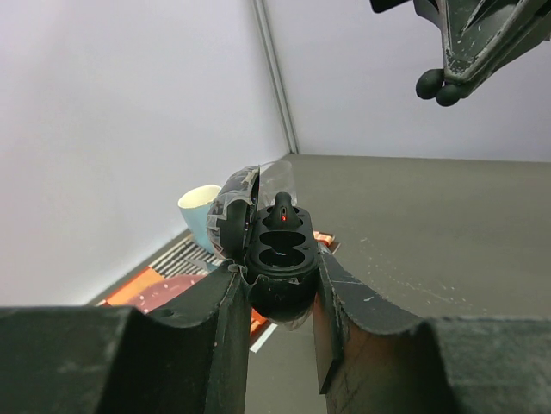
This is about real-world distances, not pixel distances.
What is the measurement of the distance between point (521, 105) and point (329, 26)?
452 mm

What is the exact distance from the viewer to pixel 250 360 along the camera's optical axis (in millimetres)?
416

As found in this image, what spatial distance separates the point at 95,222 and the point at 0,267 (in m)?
0.158

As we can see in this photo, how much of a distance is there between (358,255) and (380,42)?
0.508 metres

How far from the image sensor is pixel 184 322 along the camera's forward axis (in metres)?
0.065

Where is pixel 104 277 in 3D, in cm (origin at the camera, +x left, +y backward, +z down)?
(34.7, -66.1, 13.8)

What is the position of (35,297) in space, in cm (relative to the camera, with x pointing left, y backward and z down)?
(42.0, -57.2, 15.4)

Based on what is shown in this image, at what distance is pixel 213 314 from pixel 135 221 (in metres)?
0.689

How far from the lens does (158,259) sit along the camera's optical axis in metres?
0.659

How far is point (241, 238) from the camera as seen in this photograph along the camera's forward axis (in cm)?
10.9

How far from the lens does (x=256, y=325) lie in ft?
1.493

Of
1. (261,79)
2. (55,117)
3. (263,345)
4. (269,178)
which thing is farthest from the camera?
(261,79)

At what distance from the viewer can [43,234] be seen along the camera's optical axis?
0.571 meters

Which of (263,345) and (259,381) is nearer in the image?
(259,381)

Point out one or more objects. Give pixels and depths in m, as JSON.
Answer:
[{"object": "charging case", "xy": [280, 246], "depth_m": 0.125}]

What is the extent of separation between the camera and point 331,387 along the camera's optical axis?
8.0 cm

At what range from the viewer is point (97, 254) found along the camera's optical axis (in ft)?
2.120

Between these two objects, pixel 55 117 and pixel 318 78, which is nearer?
pixel 55 117
